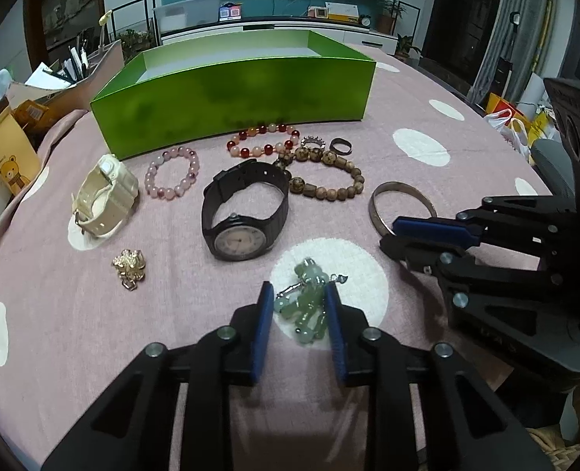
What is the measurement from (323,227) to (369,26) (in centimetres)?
241.2

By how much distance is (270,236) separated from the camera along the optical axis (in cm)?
13.3

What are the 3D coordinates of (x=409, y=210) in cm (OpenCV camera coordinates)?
(9.2, -1.9, 17.0)

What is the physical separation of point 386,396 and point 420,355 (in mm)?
28

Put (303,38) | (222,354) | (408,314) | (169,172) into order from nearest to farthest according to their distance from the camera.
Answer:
(222,354) → (408,314) → (169,172) → (303,38)

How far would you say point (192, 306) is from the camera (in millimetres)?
123

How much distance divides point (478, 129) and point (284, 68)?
1.149 feet

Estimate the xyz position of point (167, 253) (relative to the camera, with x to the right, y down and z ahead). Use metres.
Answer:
(-0.079, 0.012, 0.141)

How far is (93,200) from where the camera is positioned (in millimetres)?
162

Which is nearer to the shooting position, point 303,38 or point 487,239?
point 487,239

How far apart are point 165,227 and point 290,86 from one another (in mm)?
159

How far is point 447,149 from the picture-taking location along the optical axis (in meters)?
0.23

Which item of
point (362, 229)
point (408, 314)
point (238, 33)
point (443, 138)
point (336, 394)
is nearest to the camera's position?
point (336, 394)

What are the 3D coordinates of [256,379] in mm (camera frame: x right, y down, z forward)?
(-11, 47, 68)

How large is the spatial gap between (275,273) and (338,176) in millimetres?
97

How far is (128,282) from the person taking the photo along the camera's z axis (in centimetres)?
12.4

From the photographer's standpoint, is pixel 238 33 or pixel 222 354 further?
pixel 238 33

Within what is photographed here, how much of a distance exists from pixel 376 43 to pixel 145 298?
2421 millimetres

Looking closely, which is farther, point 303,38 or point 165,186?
point 303,38

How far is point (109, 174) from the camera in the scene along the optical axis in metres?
0.13

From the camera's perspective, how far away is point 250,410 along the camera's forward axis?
9.4 centimetres

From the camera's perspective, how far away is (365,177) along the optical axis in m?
0.19

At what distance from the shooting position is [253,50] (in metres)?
0.29
